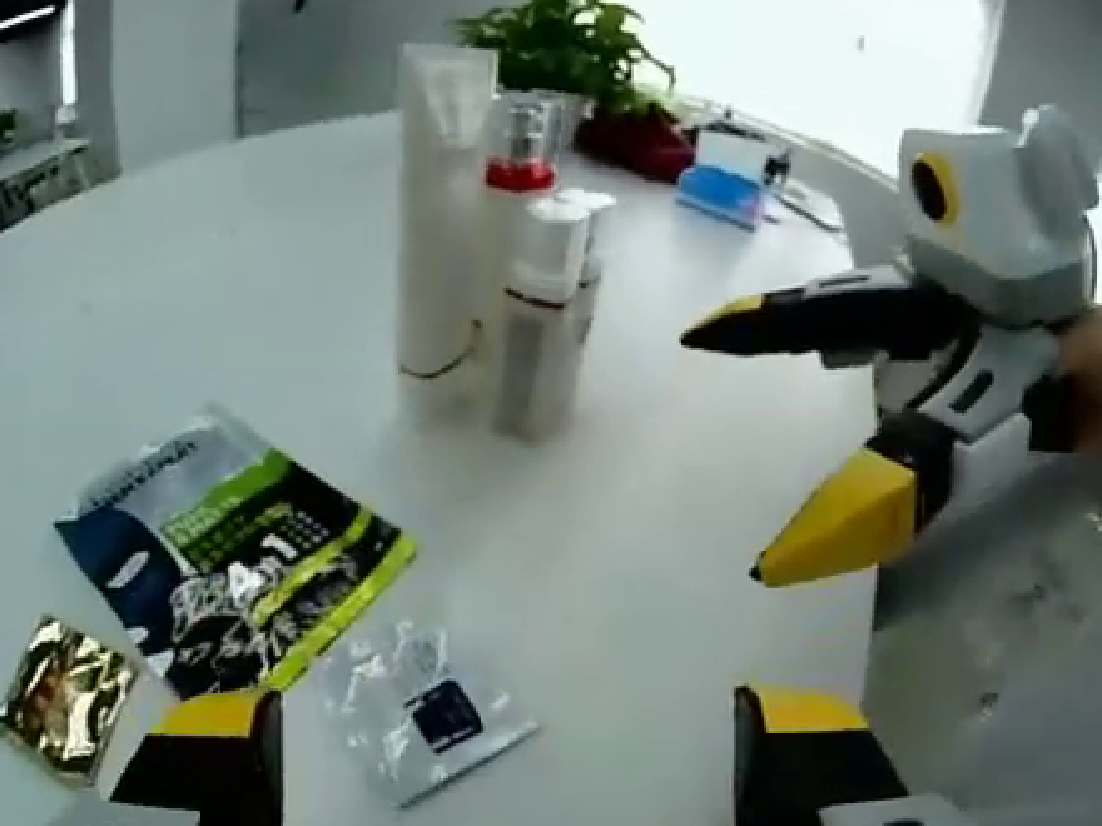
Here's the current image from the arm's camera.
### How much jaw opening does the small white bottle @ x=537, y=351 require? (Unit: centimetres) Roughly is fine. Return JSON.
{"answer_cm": 3}

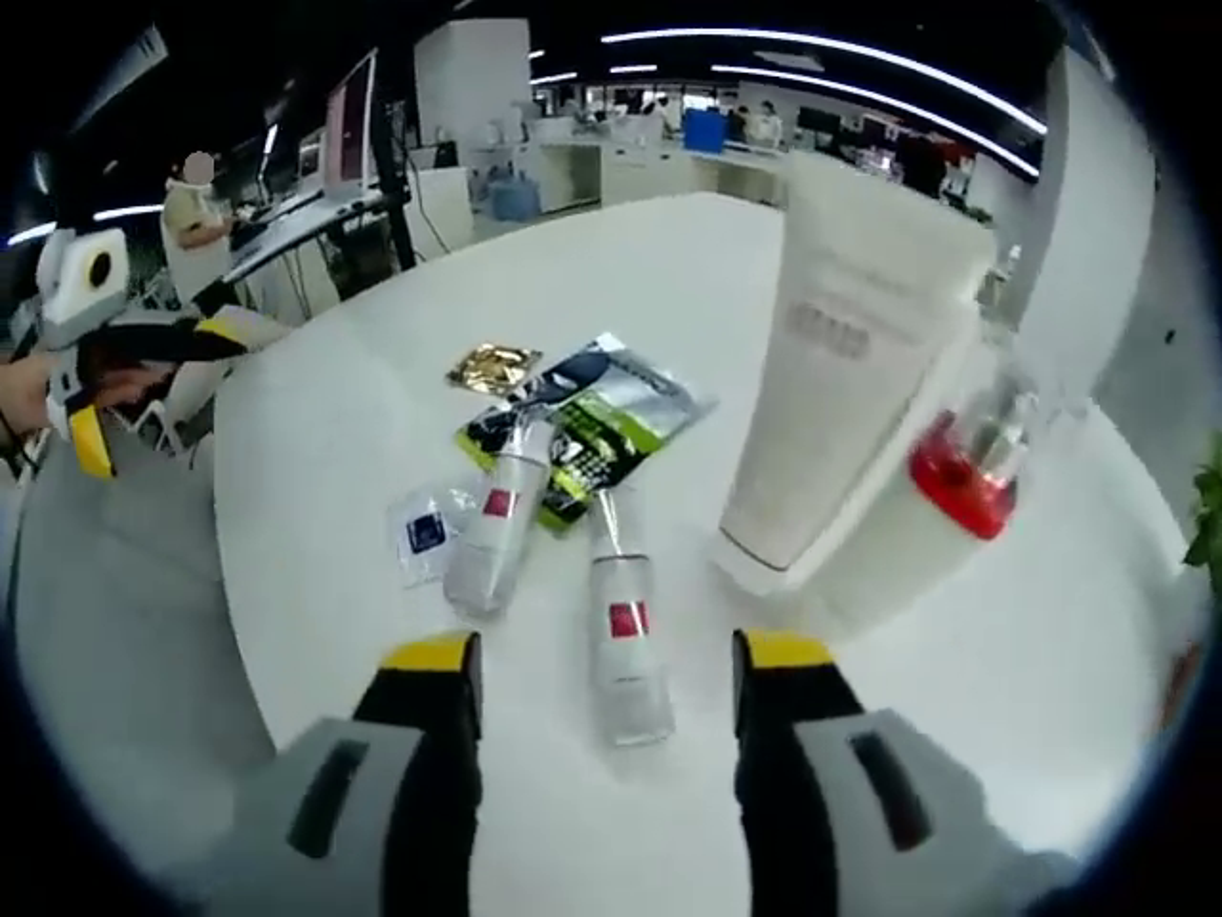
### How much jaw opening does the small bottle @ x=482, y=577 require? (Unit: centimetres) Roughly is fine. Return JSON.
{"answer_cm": 3}

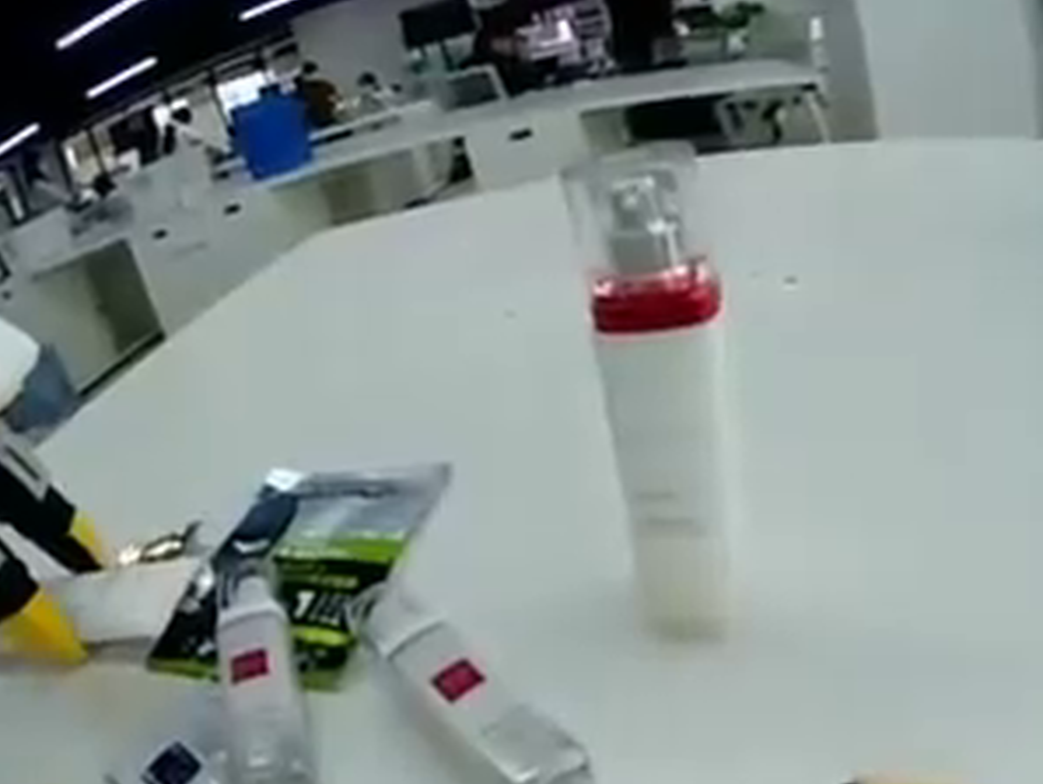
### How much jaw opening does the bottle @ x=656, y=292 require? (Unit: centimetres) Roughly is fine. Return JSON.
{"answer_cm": 4}

